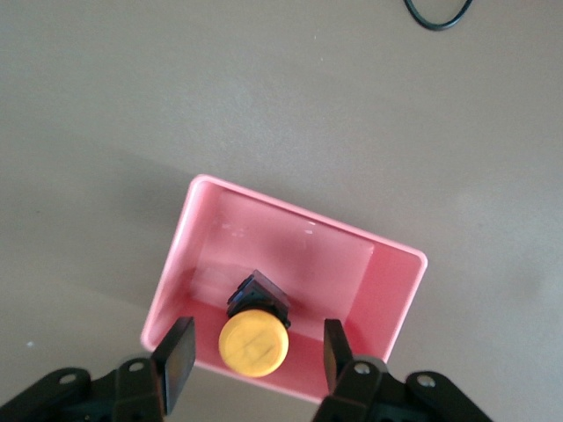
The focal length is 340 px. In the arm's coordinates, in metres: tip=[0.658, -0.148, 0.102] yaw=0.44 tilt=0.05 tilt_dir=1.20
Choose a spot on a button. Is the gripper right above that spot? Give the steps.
Button: pixel (253, 343)
Spot straight below the gripper: (262, 313)
Gap right in the picture ≈ -0.005 m
Gap up in the picture ≈ -0.014 m
Picture right, in the arm's axes = (cos(yaw), sin(yaw)) = (cos(0.44), sin(0.44)) = (0.905, 0.426)
Picture up, in the arm's axes = (-sin(yaw), cos(yaw)) = (-0.426, 0.905)
Move = gap right × picture right + gap up × picture up = -0.005 × (0.905, 0.426) + (-0.014) × (-0.426, 0.905) = (0.001, -0.015) m
New position = tip + move = (0.658, -0.148) + (0.001, -0.015) = (0.659, -0.163) m
Length of the move = √(0.001² + (-0.015)²) = 0.015 m
Lined up (within 0.02 m)? 0.015 < 0.02, so yes
